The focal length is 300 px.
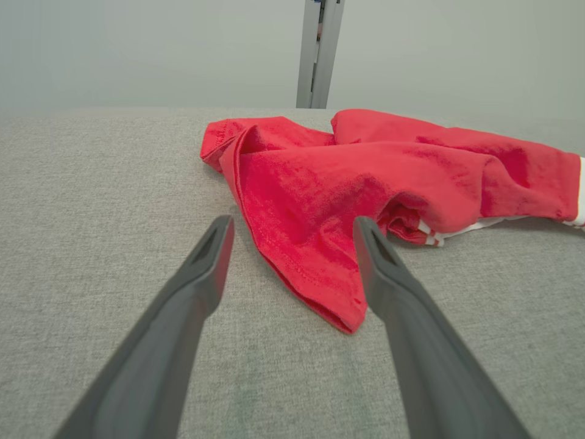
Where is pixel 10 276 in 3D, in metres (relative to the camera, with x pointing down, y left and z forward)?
(0.034, 0.167, 0.165)

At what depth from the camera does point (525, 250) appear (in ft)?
0.716

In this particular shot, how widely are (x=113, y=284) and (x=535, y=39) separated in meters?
0.994

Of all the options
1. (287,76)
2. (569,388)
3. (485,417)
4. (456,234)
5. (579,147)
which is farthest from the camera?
(287,76)

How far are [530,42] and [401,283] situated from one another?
943 mm

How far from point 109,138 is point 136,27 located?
0.387 metres

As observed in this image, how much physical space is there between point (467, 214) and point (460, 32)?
66.6 cm

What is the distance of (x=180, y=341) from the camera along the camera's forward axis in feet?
0.218

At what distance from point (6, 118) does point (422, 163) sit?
433 millimetres

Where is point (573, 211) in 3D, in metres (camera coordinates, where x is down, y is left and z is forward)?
(-0.006, -0.218, 0.227)

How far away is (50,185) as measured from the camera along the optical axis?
0.733 feet

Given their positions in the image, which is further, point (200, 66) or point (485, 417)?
point (200, 66)

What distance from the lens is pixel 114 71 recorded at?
56.6cm

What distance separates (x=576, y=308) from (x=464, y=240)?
77mm

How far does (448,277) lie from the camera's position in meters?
0.194

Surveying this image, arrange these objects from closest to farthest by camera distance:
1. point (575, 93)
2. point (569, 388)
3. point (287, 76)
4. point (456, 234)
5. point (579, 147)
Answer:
point (569, 388), point (456, 234), point (579, 147), point (287, 76), point (575, 93)

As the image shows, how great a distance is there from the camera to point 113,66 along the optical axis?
22.01 inches

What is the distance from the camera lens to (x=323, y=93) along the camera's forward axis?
68.3 centimetres

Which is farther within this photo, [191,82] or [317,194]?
[191,82]

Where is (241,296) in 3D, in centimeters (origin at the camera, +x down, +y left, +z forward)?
(4.4, 2.9, 17.1)

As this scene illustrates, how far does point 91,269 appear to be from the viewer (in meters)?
0.173

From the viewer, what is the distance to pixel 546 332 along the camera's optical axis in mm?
176

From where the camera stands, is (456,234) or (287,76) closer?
(456,234)
